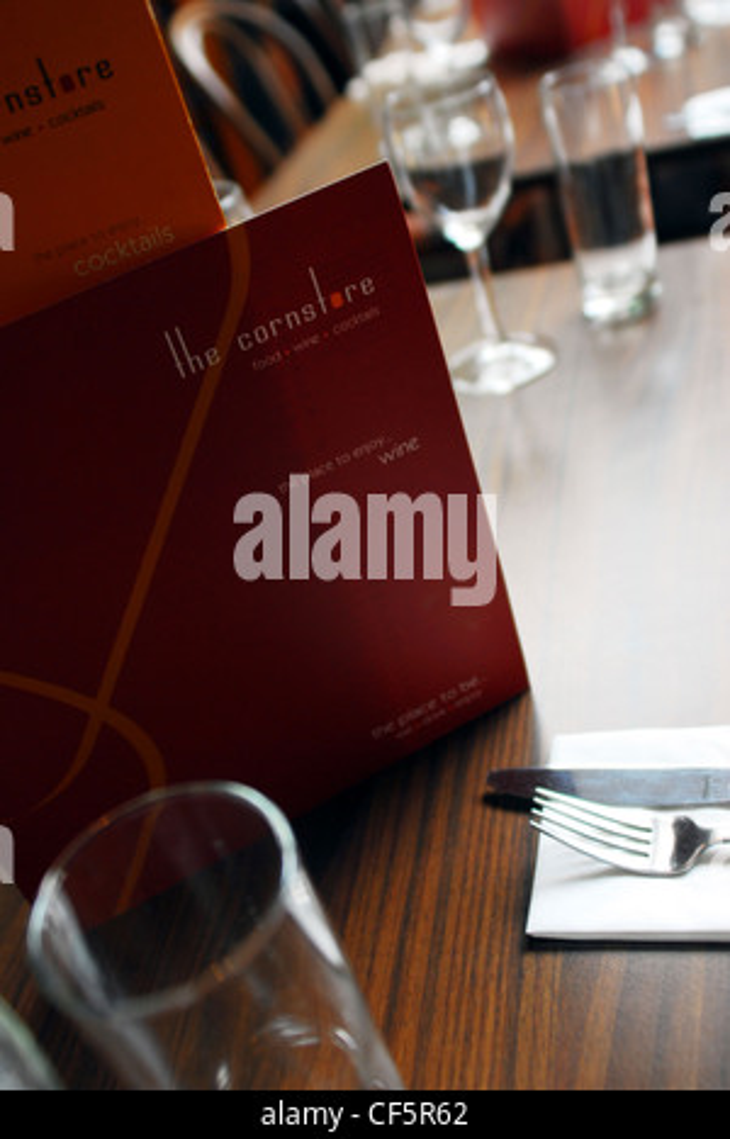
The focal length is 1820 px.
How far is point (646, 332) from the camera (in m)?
1.008
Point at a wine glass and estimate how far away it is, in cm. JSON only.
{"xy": [465, 210], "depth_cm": 100.9}
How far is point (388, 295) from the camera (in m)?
0.684
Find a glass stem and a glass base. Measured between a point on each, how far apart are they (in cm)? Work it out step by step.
Glass stem: pixel (485, 295), depth ≈ 104.7 cm
Glass base: pixel (502, 366), depth ≈ 102.0 cm
Gap in the image plane ≈ 4.4 cm
Depth gap = 104.7 − 102.0 = 2.7 cm
Straight-line distance = √(gap in the image plane² + depth gap²) = √(4.4² + 2.7²) = 5.2 cm
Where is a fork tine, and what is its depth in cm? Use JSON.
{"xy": [594, 828], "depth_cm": 68.2}
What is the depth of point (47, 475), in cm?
65.5
